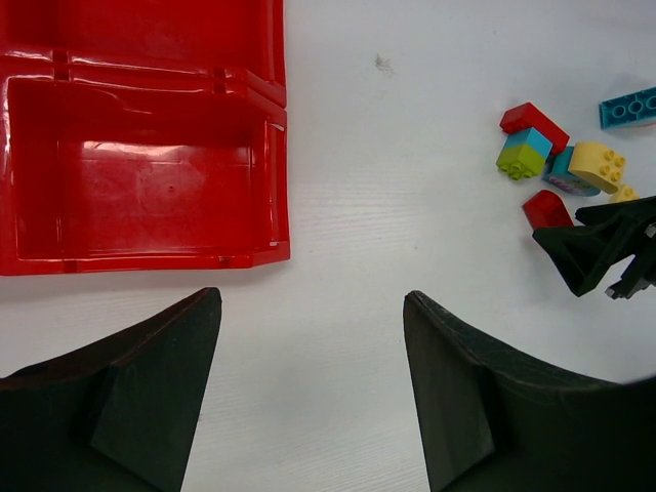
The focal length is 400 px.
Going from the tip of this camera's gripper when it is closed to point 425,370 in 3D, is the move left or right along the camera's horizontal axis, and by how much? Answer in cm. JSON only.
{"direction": "right", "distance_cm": 3.5}

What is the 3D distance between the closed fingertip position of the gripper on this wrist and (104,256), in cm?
15.5

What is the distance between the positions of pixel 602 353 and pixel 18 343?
0.59m

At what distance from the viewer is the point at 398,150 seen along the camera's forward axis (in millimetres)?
381

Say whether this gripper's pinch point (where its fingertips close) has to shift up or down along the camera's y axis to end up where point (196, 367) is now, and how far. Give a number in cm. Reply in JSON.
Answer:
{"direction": "down", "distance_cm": 1.9}

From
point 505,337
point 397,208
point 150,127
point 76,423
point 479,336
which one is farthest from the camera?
point 505,337

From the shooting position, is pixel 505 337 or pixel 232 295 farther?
pixel 505 337

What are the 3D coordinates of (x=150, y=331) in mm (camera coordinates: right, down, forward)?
(-43, 20, 100)

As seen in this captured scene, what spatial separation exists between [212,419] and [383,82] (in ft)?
1.10

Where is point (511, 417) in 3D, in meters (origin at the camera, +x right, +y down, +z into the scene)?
(0.030, 0.026, 0.063)

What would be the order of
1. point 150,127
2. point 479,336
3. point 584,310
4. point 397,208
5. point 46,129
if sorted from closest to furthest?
point 479,336, point 46,129, point 150,127, point 397,208, point 584,310

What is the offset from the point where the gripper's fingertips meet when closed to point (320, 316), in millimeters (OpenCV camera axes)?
(2, 40, 210)

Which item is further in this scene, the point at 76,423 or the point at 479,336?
the point at 479,336

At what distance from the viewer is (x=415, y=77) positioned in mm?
384

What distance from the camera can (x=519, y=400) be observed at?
2.38 inches

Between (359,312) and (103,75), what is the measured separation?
0.27m

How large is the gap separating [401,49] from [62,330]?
37.7cm

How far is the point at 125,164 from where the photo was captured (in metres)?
0.30

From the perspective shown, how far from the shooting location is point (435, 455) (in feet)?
0.35

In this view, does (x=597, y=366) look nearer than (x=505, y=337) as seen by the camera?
No

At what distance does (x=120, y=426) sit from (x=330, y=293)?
0.943 feet

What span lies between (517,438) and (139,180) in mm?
310

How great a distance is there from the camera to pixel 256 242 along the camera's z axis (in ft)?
1.06

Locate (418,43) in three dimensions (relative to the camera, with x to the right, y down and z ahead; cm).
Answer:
(9.2, -20.2, 38.5)

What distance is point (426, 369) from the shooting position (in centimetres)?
11.4

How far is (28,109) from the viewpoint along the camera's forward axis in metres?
0.23

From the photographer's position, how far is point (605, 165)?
0.39 meters
